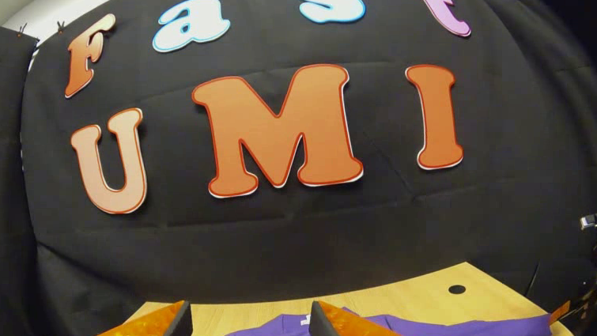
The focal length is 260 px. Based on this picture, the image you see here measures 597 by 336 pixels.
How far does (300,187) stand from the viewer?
62.6cm

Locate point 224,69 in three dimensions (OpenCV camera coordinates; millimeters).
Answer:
(-180, -300, 599)

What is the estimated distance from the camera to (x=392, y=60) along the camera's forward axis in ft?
1.954

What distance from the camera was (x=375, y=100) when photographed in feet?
1.967

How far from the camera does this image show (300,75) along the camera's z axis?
583 millimetres

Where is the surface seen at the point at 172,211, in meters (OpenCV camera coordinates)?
(-0.345, 0.132, 0.625)

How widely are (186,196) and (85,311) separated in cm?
77.4

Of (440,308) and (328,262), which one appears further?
(328,262)

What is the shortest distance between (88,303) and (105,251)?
1.121 ft

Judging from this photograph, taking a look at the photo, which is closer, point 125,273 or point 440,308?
point 440,308

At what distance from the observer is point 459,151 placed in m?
0.613

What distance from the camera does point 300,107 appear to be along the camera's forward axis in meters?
0.592

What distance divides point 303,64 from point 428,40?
0.416m

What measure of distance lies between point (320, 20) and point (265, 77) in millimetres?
249

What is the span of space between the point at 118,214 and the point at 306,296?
65.5 centimetres

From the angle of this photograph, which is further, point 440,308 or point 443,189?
point 443,189

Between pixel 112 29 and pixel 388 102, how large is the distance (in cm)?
93.3

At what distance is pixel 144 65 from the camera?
600mm

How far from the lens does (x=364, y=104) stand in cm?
59.9

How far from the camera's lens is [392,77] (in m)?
0.599

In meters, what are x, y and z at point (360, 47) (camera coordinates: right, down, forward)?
(0.178, -0.361, 0.590)
